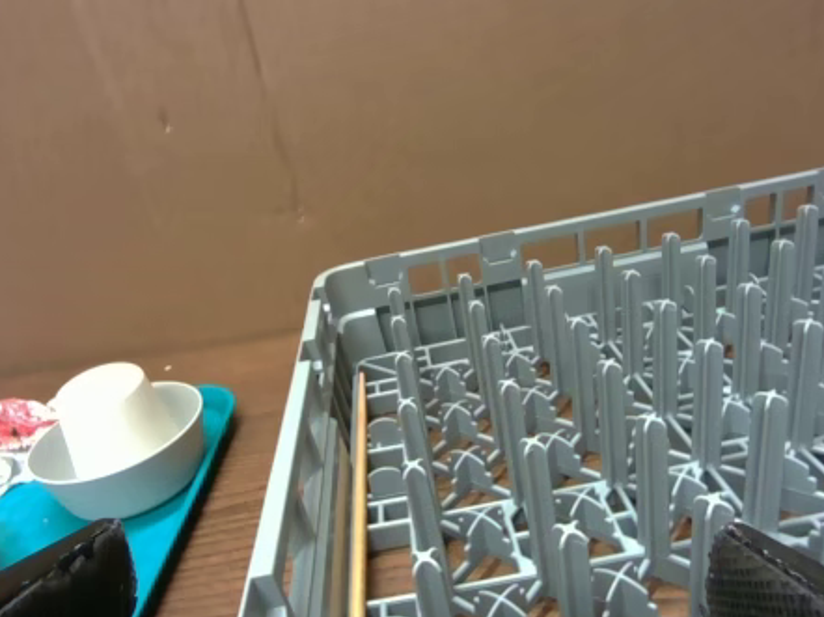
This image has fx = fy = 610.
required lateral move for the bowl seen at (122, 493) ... left
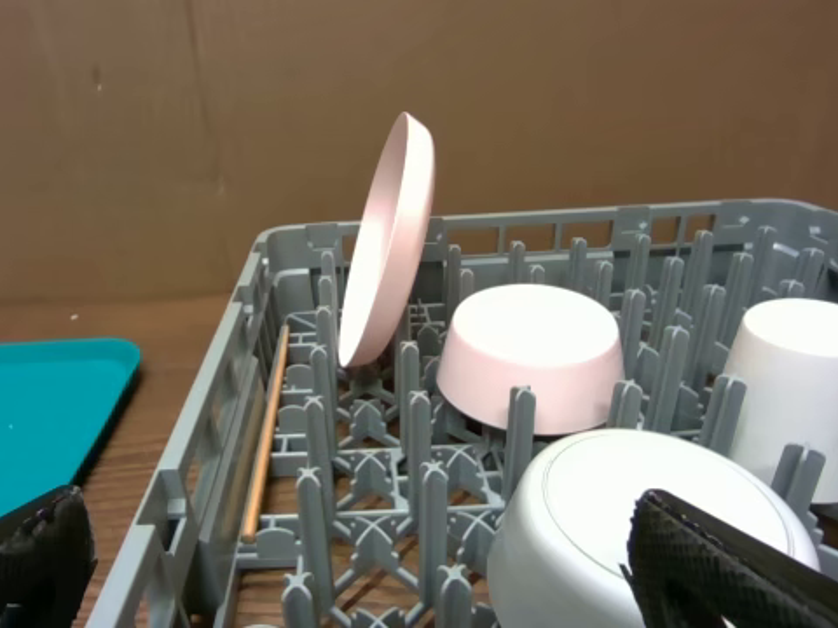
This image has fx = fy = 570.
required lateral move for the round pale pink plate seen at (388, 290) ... right
